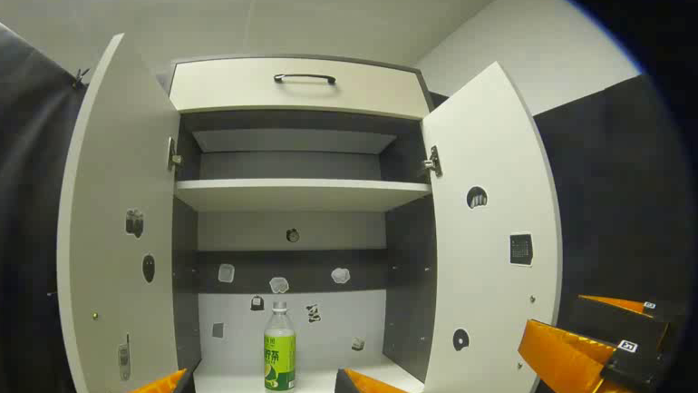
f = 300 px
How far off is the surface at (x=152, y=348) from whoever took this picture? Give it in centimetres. 25.4
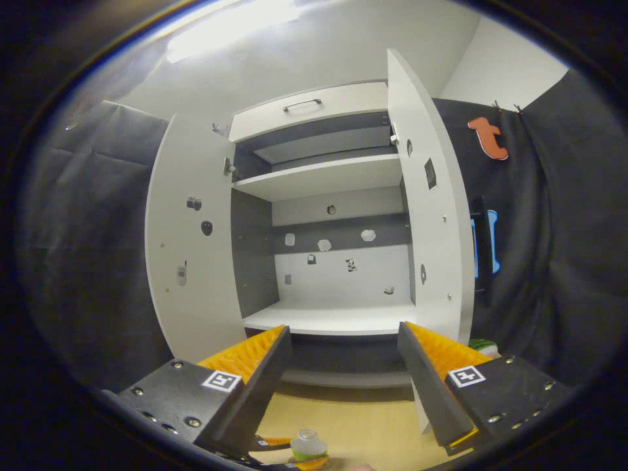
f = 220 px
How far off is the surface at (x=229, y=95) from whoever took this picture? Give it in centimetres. 115.4
